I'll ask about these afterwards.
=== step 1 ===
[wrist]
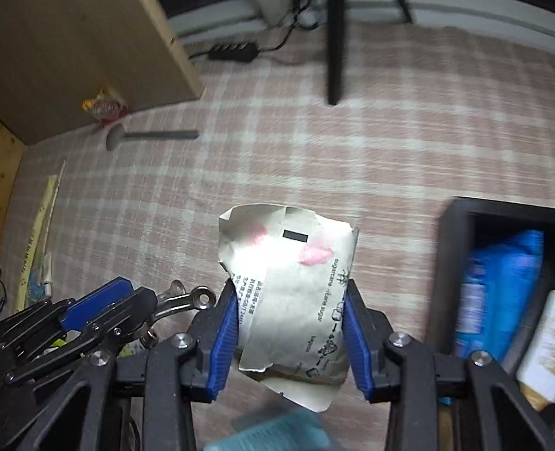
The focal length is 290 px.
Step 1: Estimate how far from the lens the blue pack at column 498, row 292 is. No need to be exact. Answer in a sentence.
In camera coordinates, the blue pack at column 498, row 292 has a depth of 14 cm.
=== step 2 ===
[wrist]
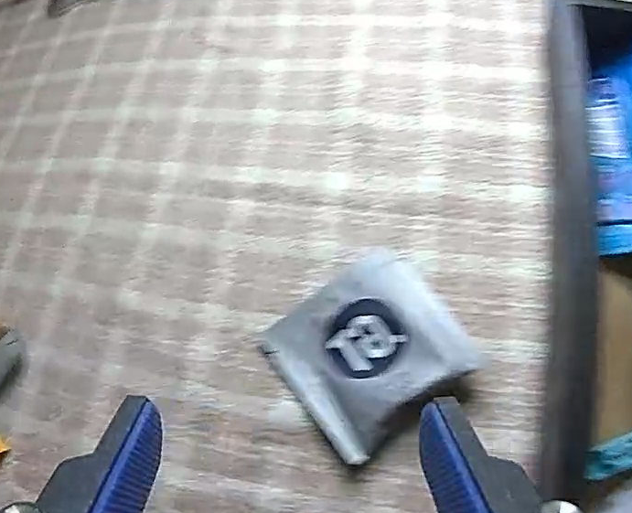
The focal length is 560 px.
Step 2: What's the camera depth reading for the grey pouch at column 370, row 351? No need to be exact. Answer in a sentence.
Seen from the camera, the grey pouch at column 370, row 351 lies at a depth of 23 cm.
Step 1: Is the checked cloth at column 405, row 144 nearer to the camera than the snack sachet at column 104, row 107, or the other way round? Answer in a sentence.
Comparing the snack sachet at column 104, row 107 and the checked cloth at column 405, row 144, the smaller distance from the camera belongs to the checked cloth.
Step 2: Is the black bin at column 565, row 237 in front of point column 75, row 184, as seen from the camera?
yes
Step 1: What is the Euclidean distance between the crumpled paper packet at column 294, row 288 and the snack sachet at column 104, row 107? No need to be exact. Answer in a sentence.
distance from the crumpled paper packet at column 294, row 288 to the snack sachet at column 104, row 107 is roughly 34 cm
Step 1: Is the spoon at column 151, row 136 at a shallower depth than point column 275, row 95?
no
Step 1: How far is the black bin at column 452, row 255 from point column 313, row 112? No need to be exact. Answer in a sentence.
Taking depth into account, the black bin at column 452, row 255 and point column 313, row 112 are 16 cm apart.
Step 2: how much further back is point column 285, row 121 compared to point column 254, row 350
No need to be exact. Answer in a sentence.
The front-to-back separation from point column 254, row 350 back to point column 285, row 121 is 5 cm.
